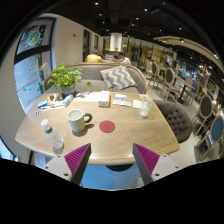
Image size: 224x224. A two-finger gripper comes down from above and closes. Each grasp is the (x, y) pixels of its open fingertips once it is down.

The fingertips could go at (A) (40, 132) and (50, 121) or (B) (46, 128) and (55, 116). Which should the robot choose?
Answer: A

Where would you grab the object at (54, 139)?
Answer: [[41, 127], [53, 128]]

